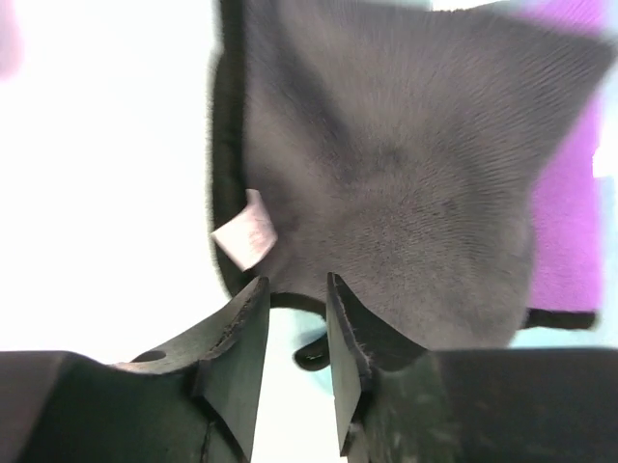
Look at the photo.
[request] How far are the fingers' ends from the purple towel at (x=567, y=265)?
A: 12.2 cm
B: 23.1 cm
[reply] A: 12.2 cm
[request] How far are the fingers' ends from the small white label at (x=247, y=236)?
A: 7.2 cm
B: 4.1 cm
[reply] B: 4.1 cm
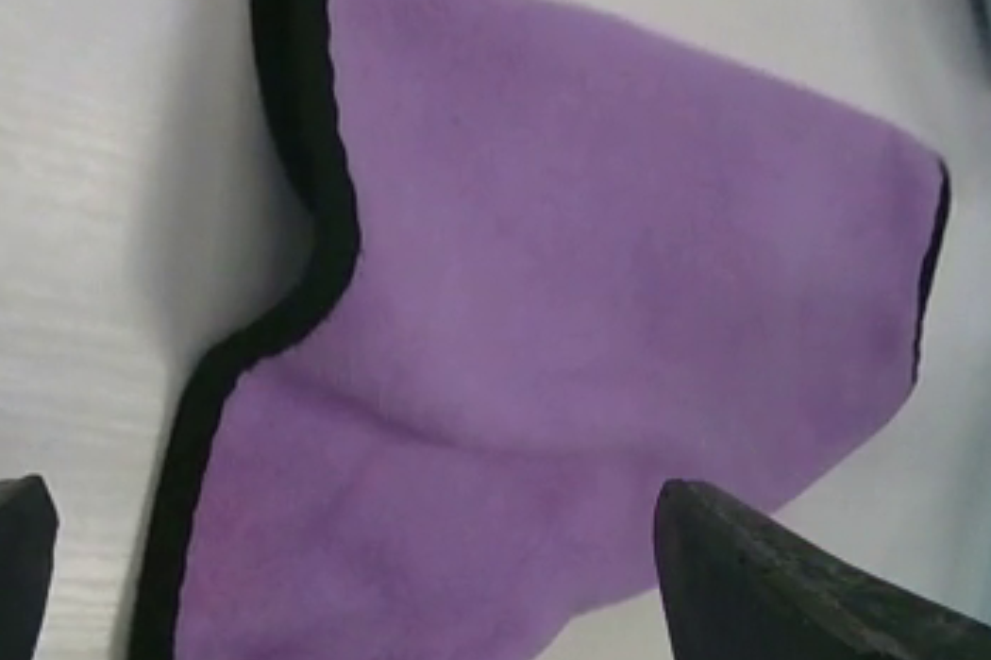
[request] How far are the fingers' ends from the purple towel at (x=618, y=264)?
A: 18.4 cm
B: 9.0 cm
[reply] A: 18.4 cm
